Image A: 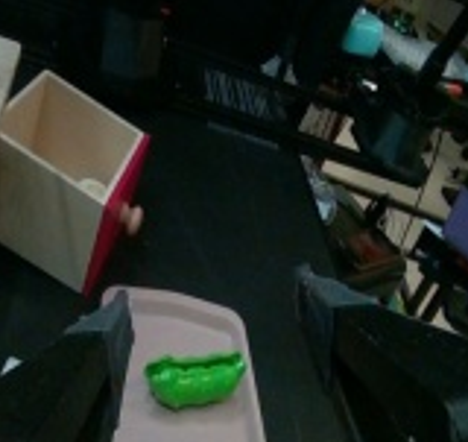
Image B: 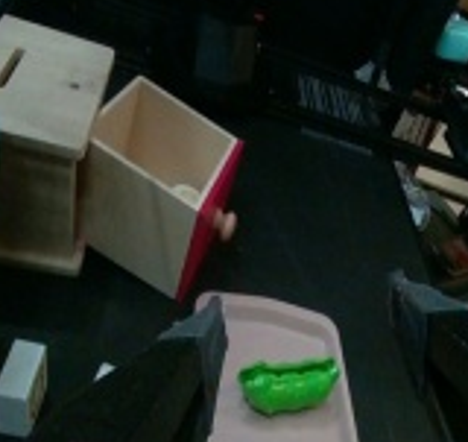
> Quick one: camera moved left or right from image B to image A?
right
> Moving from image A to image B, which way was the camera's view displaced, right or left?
left
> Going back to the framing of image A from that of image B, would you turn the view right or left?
right
